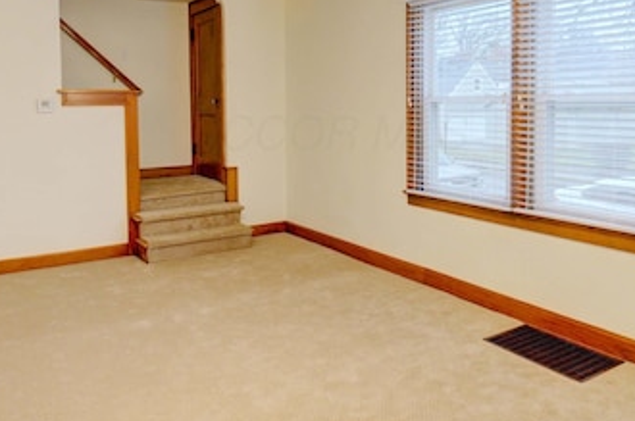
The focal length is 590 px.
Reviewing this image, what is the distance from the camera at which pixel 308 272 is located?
186 inches

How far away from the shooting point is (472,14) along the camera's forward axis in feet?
12.1

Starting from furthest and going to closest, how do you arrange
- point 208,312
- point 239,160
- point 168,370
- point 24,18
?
point 239,160 → point 24,18 → point 208,312 → point 168,370

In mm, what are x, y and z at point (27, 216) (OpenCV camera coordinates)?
(-2323, 20, 4905)

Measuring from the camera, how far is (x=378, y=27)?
4540 millimetres

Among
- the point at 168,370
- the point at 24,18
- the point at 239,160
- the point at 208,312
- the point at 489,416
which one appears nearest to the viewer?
the point at 489,416

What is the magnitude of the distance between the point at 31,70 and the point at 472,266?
12.2 ft

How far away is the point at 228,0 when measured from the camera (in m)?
5.46

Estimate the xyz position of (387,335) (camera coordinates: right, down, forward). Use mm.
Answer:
(405, 691, 3451)

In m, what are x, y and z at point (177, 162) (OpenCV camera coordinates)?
(-1.57, -0.57, 6.72)

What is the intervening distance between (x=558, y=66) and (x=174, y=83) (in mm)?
4532

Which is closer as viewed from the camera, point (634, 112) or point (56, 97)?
point (634, 112)

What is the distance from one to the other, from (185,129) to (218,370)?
414 cm

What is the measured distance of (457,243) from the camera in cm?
406

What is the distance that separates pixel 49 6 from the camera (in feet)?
15.3

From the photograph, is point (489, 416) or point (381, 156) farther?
point (381, 156)

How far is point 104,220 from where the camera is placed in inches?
205

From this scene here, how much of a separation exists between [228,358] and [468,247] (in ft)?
5.70

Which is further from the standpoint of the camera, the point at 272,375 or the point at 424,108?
the point at 424,108

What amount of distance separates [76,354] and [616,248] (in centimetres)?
289

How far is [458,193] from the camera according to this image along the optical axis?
13.2 feet

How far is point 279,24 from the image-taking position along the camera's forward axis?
5788 millimetres

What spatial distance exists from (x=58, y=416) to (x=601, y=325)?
266cm
